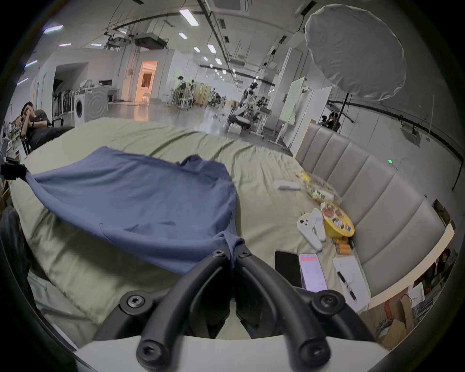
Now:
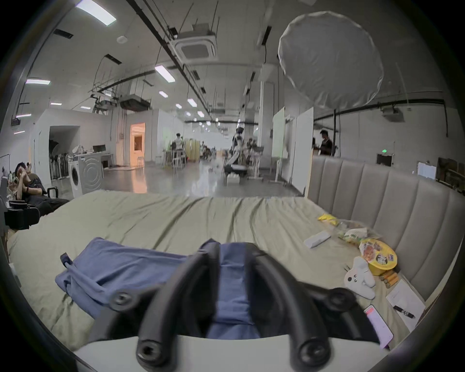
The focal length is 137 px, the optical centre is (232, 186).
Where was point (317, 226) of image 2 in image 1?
[292, 178]
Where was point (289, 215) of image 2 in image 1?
[270, 162]
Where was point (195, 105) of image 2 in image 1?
[215, 52]
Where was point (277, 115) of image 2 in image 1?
[296, 82]
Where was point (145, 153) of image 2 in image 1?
[152, 90]
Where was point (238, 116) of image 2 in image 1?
[257, 72]
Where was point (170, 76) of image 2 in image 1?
[194, 20]
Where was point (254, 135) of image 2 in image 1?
[268, 95]
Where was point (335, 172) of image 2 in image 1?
[323, 141]
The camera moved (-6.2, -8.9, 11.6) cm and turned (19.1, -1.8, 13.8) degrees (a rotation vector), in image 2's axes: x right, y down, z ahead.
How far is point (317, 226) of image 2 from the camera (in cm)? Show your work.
Match in image 1: (292, 178)
Lens distortion: too large to triangulate
Depth by eye ≈ 59.1 cm
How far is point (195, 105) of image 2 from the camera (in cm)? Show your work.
Match in image 1: (215, 52)
Lens distortion: too large to triangulate
Depth by eye ≈ 656.8 cm
